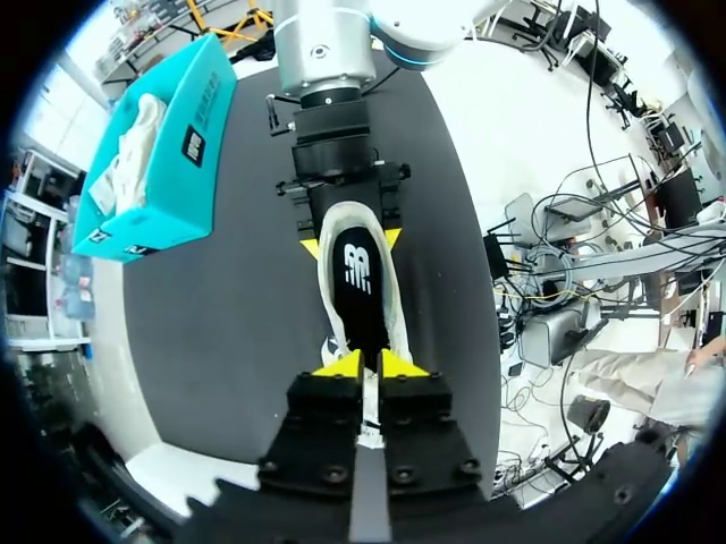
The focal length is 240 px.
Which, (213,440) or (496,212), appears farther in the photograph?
(496,212)

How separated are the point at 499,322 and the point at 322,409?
104.3 centimetres

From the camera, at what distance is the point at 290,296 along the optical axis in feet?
1.020

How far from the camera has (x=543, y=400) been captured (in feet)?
3.291

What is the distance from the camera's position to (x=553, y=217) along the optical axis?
76.2cm

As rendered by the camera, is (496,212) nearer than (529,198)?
No

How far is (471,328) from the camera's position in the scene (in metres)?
0.310

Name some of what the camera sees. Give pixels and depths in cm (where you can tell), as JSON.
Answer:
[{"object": "teal shoebox", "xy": [170, 146]}, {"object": "shoe", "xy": [395, 306], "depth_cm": 22.2}, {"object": "dark insole", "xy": [356, 278], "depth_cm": 27.7}]

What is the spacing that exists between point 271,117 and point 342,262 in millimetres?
189

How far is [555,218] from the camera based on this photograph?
0.762 metres

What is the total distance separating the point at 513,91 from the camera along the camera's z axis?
4.208 ft

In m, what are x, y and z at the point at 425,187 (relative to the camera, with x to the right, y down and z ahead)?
(0.086, -0.118, 0.333)

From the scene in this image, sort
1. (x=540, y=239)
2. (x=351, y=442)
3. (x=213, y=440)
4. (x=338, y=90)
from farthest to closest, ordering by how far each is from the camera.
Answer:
1. (x=540, y=239)
2. (x=213, y=440)
3. (x=338, y=90)
4. (x=351, y=442)

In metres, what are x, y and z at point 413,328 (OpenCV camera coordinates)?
(0.061, 0.081, 0.309)

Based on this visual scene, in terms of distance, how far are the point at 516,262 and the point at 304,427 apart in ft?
3.739

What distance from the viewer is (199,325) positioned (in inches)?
11.90

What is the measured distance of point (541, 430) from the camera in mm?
972

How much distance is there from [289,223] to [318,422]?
0.295m
